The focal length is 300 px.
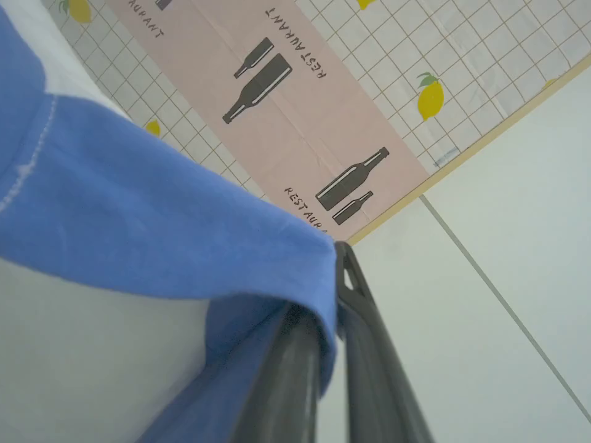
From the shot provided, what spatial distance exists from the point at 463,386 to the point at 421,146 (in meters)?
0.75

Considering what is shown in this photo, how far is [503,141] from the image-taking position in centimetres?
70.5

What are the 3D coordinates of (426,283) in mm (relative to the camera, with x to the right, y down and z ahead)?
(364, 172, 813)

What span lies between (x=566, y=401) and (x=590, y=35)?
3.232 feet

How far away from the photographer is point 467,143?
0.57 metres

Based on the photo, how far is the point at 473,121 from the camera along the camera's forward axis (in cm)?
55.8

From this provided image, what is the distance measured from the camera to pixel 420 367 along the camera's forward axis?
869mm

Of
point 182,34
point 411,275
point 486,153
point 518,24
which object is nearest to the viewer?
point 518,24

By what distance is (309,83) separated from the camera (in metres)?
0.60

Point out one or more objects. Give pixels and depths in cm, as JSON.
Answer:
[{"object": "pale floor", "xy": [574, 216], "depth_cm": 71.0}]

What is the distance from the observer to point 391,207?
620 mm

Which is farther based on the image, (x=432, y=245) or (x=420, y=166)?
(x=432, y=245)

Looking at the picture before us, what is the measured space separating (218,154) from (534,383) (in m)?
1.08

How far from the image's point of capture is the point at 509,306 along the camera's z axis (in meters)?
0.78

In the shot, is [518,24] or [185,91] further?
[185,91]

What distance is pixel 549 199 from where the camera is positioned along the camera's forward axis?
71.3 centimetres

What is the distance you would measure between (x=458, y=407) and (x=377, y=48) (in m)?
1.02

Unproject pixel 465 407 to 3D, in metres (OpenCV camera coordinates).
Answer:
(0.520, 0.572, 0.873)
